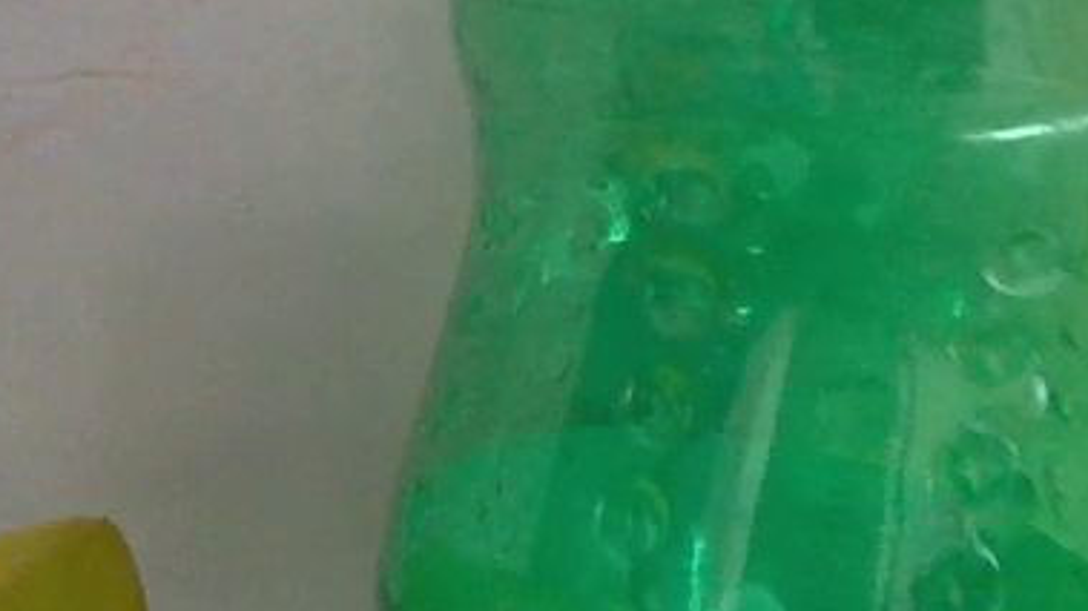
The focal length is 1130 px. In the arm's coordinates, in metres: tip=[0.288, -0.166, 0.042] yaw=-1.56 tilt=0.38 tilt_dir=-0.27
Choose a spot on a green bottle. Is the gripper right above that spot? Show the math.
Green bottle: pixel (885, 302)
Going straight down, the gripper lands at: (675, 575)
Offset right in the image ≈ 0.012 m
Offset up in the image ≈ 0.027 m
Image right, in the arm's axes = (cos(yaw), sin(yaw)) = (cos(-1.56), sin(-1.56)) = (0.011, -1.000)
Image up, in the arm's axes = (-sin(yaw), cos(yaw)) = (1.000, 0.011)
Move = offset right · image right + offset up · image up = 0.012 · (0.011, -1.000) + 0.027 · (1.000, 0.011) = (0.027, -0.012) m
Target = tip + move = (0.288, -0.166) + (0.027, -0.012) = (0.315, -0.178) m
Distance to move = √(0.027² + (-0.012)²) = 0.030 m
Lined up (within 0.02 m)? 0.030 ≥ 0.02, so no
